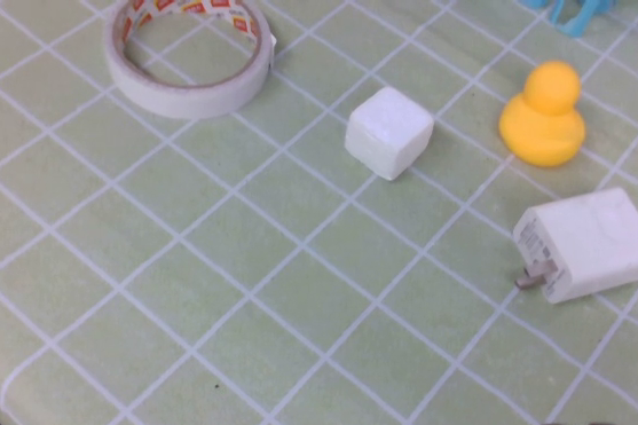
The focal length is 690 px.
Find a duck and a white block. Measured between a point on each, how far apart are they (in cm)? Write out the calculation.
Duck: pixel (542, 126), depth ≈ 38.8 cm
White block: pixel (390, 128), depth ≈ 37.3 cm
Offset across the image ≈ 8.7 cm
Depth offset = 38.8 − 37.3 = 1.5 cm
Distance = √(offset across the image² + depth offset²) = √(8.7² + 1.5²) = 8.8 cm
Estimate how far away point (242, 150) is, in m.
0.394
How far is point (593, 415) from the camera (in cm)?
33.0
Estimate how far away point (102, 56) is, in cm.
41.8
